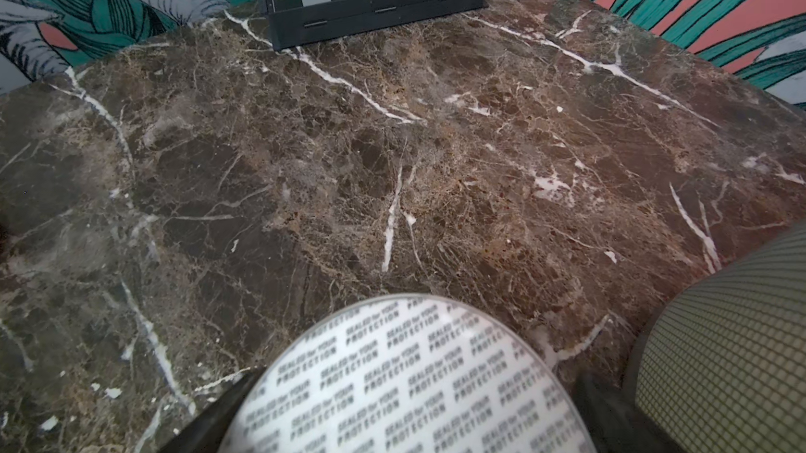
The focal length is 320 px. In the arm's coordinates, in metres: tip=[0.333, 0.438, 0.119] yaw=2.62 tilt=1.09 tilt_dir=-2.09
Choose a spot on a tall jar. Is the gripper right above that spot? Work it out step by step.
Tall jar: pixel (401, 396)
Going straight down, the gripper lands at: (420, 386)
Gap right in the image ≈ -0.005 m
Gap up in the image ≈ -0.005 m
Image right, in the arm's axes = (cos(yaw), sin(yaw)) = (cos(2.62), sin(2.62)) = (-0.867, 0.498)
Image up, in the arm's axes = (-sin(yaw), cos(yaw)) = (-0.498, -0.867)
Move = gap right × image right + gap up × image up = -0.005 × (-0.867, 0.498) + (-0.005) × (-0.498, -0.867) = (0.007, 0.002) m
Goal = tip + move = (0.333, 0.438) + (0.007, 0.002) = (0.340, 0.440) m
Length of the move = √(0.007² + 0.002²) = 0.007 m
Lined up (within 0.02 m)? 0.007 < 0.02, so yes
